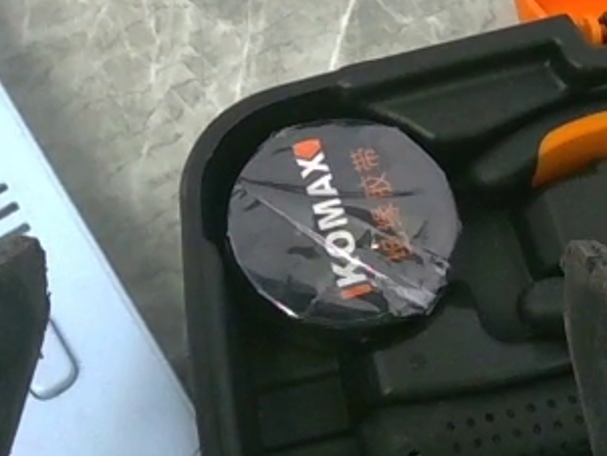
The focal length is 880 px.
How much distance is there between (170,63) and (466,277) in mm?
110

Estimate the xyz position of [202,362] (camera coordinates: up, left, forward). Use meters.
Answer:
(-0.027, 0.020, 0.183)

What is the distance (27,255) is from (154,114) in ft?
0.371

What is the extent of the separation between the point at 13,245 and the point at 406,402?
9.2 centimetres

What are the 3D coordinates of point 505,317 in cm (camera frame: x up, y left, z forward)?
(-2.0, -4.6, 20.1)

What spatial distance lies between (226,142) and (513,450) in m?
0.093

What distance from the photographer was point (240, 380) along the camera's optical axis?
7.50 inches

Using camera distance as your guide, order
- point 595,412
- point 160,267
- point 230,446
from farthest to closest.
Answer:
point 160,267 > point 230,446 > point 595,412

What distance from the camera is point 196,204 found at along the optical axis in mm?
199

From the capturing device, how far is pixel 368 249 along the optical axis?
197mm

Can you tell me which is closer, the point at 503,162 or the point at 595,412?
the point at 595,412

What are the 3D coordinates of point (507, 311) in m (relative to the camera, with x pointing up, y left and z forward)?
(-0.019, -0.047, 0.202)

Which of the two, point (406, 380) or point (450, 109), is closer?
point (406, 380)

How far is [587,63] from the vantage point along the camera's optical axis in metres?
0.210

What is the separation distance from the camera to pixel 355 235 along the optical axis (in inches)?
7.82

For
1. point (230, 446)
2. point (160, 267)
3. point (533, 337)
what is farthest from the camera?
point (160, 267)

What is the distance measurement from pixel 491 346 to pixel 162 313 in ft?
0.270

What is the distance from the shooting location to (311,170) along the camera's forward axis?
0.207m

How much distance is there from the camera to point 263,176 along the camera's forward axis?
8.13 inches

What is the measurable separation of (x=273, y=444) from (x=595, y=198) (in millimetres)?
95

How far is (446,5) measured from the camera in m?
0.263

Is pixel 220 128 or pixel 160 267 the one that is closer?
pixel 220 128

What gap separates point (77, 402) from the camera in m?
0.187
